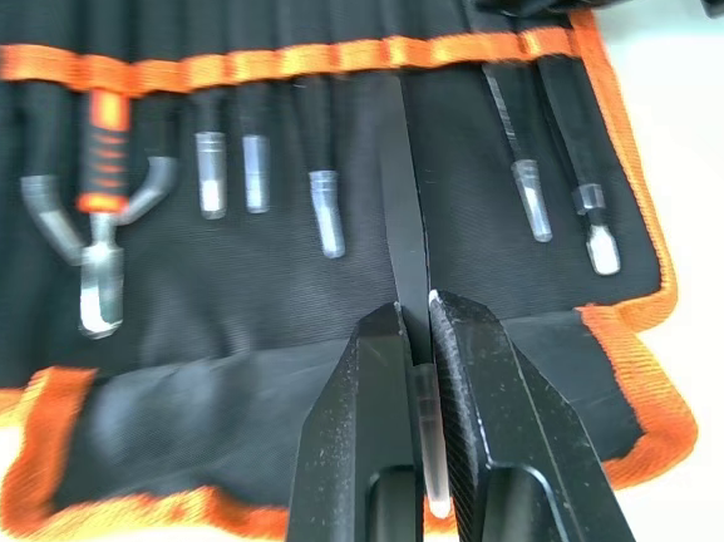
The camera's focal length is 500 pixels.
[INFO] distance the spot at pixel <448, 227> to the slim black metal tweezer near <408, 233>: 1.3 inches
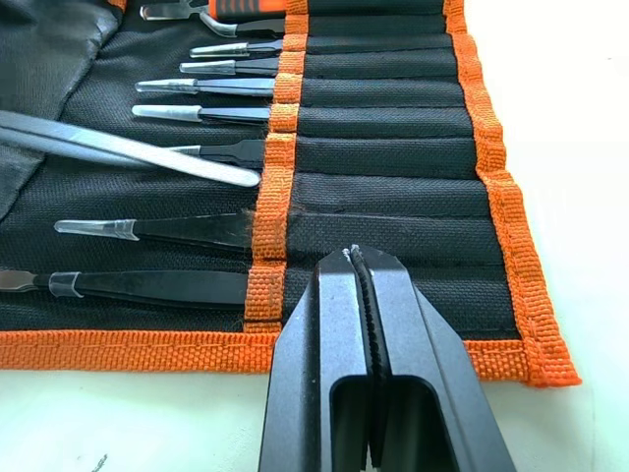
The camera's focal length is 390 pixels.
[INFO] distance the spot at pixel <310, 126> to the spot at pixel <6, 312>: 4.3 inches
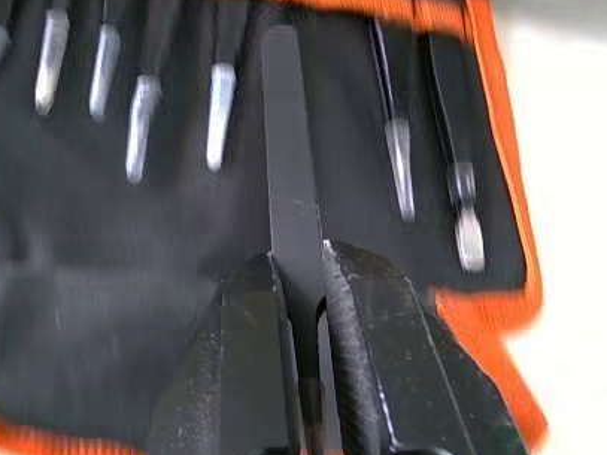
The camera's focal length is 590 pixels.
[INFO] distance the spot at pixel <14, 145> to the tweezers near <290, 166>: 2.7 inches
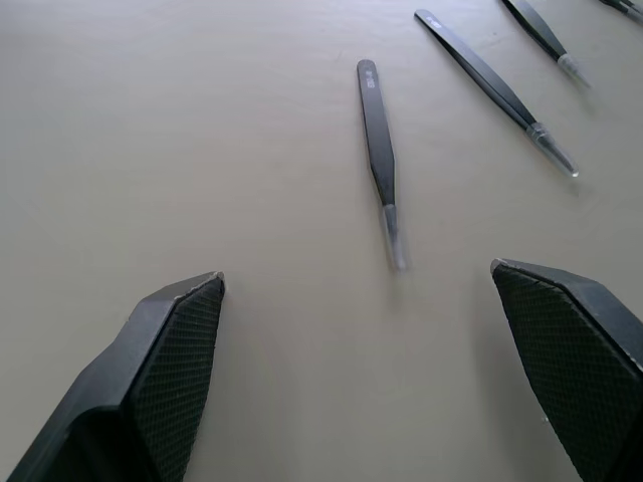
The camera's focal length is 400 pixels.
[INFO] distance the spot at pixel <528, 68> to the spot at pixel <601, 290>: 5.0 inches
